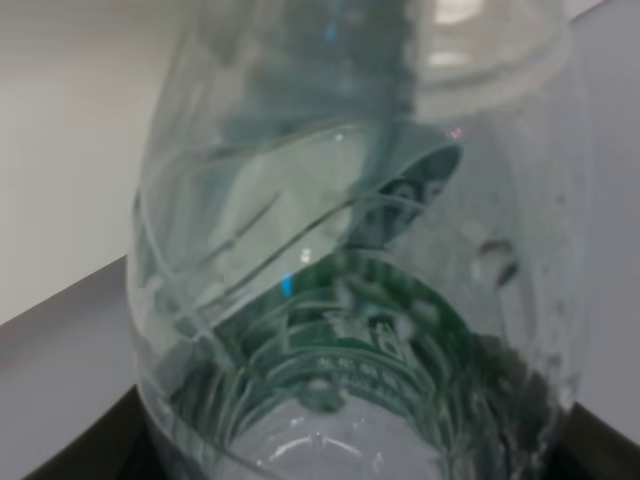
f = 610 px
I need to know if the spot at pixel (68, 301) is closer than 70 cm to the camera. yes
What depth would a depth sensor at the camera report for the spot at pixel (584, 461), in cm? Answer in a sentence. The camera sees the spot at pixel (584, 461) at a depth of 9.2 cm.
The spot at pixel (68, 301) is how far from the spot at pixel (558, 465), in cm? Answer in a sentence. A straight line from the spot at pixel (558, 465) to the spot at pixel (68, 301) would be 28.4 cm long.
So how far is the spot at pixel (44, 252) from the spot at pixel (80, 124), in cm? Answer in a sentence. Going straight from the spot at pixel (44, 252) to the spot at pixel (80, 124) covers 8.0 cm.
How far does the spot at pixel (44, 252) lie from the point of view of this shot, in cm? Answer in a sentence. The spot at pixel (44, 252) is at a depth of 28.5 cm.
